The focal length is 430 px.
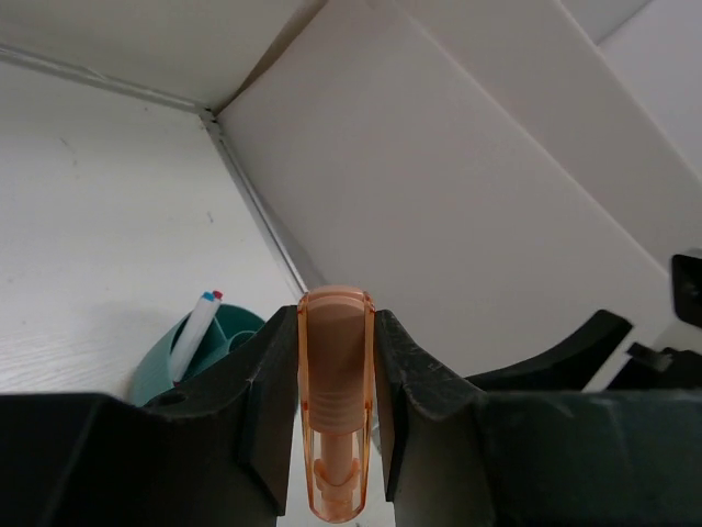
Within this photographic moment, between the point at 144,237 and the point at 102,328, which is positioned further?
the point at 144,237

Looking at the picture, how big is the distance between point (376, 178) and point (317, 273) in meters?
0.200

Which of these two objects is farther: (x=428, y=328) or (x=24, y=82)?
(x=428, y=328)

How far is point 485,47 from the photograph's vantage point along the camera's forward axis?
0.663m

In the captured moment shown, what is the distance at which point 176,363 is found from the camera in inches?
15.47

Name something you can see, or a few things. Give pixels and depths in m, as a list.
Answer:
- white pen (193,333): 0.401 m
- cup (165,368): 0.363 m

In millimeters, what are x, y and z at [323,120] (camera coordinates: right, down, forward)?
(-56, -267, 766)

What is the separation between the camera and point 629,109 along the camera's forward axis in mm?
593

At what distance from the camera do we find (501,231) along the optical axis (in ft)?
2.112

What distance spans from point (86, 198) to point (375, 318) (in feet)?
1.638

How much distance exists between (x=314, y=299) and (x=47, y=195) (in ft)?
1.538

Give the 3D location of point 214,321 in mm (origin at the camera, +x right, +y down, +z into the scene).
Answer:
(-138, 51, 422)

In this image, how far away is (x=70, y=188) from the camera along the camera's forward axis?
49.5 centimetres

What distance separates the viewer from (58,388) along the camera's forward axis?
378mm

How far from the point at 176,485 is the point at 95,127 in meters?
0.671

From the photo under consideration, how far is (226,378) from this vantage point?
83 millimetres

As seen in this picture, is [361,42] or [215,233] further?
[361,42]

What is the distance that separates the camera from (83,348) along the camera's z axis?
16.20 inches
